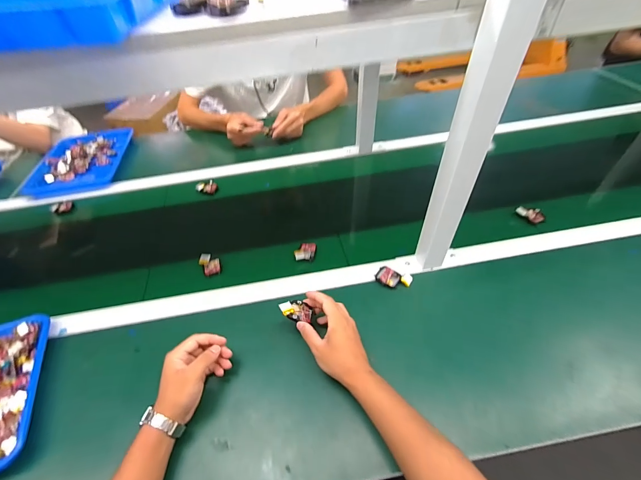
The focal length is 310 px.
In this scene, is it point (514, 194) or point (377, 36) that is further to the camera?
point (514, 194)

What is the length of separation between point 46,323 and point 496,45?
76.6 centimetres

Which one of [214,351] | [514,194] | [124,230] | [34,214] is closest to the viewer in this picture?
[214,351]

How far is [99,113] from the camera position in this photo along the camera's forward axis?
2030 mm

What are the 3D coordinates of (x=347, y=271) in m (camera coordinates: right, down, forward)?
(0.049, 0.062, 0.601)

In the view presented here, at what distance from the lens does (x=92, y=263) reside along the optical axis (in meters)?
1.21

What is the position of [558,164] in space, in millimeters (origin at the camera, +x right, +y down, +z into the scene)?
(1070, -335, 1490)

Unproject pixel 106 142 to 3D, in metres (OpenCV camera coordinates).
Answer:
(-0.676, -0.304, 0.961)

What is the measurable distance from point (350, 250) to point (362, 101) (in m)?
0.37

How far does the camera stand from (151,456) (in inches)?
14.11

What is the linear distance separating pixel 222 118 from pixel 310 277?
649mm

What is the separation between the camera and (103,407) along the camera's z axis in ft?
1.46

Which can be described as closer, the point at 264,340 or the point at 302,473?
the point at 302,473

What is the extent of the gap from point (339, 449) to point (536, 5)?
542 mm

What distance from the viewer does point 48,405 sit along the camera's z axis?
42.8 centimetres

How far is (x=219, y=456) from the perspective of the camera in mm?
400

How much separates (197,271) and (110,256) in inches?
33.33

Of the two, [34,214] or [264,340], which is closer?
[264,340]

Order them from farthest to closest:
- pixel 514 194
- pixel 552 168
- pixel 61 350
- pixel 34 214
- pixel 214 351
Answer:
1. pixel 514 194
2. pixel 552 168
3. pixel 34 214
4. pixel 61 350
5. pixel 214 351

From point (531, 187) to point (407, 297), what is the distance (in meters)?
1.46

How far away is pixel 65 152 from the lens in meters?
0.89

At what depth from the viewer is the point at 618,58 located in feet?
4.15

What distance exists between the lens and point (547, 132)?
1498mm
